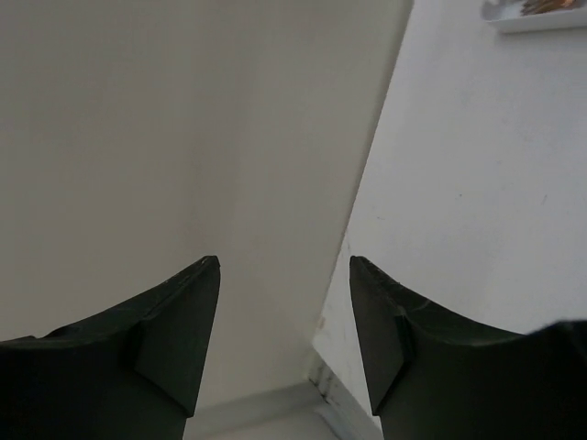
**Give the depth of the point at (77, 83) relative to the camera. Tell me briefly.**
Estimated at 13.8 in.

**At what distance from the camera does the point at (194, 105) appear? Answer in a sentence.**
The point at (194, 105) sits about 16.3 in away.

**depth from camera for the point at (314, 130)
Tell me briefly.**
Around 20.1 in.

